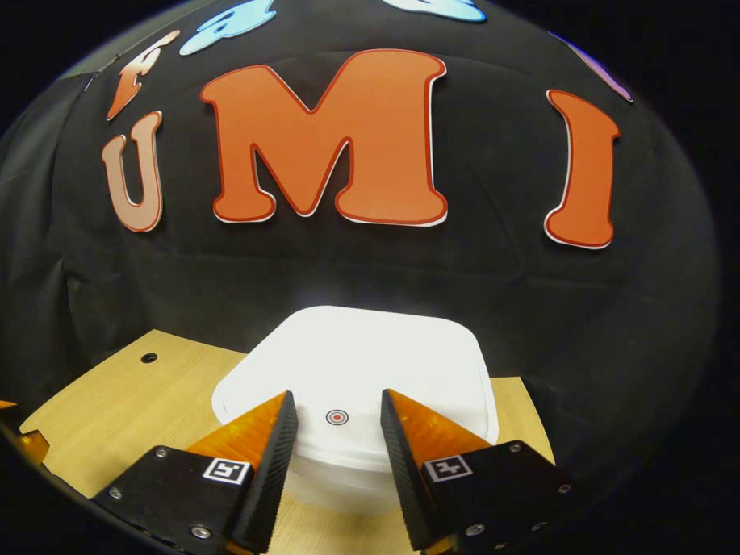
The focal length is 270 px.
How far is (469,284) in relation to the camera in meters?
0.360

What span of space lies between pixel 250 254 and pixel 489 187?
0.380 metres

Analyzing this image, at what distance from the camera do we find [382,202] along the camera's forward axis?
32.6 cm

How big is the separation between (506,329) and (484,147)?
32.0 centimetres

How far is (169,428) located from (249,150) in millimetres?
620

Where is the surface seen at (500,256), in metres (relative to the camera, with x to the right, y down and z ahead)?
(0.189, -0.035, 0.336)

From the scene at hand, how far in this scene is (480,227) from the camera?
0.321 meters

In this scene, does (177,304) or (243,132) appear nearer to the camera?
(243,132)

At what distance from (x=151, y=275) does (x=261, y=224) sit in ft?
1.217

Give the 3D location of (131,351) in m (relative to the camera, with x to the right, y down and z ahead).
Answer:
(-0.712, 0.251, 0.499)

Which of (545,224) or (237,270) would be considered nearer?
(545,224)

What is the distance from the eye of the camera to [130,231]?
0.396m

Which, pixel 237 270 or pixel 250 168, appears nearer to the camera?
pixel 250 168

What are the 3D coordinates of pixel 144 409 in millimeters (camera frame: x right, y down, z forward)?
(-502, 345, 340)

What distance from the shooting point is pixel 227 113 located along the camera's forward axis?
27.2cm

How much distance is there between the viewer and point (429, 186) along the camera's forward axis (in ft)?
1.006

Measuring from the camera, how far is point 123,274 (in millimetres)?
469

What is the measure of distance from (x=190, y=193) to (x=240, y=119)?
0.567 feet

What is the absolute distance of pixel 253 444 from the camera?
0.246 feet

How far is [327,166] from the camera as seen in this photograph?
308 millimetres

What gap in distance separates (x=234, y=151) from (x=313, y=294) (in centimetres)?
29.3
